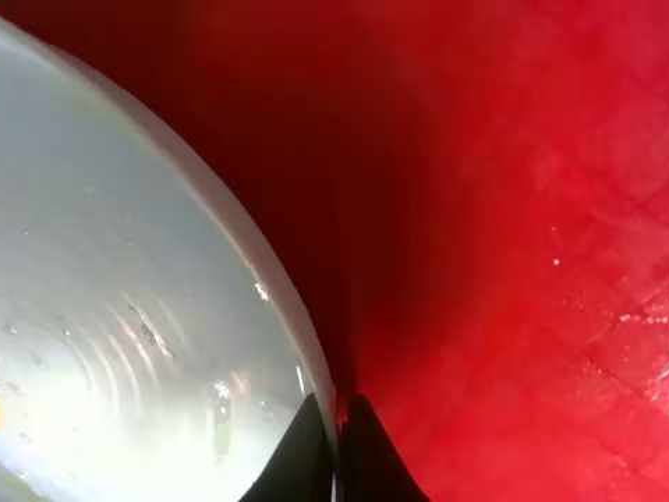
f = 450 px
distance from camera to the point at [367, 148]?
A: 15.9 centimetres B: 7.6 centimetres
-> B
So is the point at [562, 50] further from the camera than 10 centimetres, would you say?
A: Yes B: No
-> B
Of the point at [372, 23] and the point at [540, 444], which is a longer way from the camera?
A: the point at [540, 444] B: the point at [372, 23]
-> A
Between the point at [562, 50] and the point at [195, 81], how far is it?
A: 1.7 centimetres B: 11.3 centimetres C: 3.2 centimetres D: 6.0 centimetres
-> D
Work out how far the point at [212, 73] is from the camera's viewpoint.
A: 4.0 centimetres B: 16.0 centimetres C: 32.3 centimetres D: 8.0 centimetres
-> D
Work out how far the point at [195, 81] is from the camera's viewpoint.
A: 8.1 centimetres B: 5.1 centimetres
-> A
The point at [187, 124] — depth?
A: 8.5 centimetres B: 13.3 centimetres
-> A
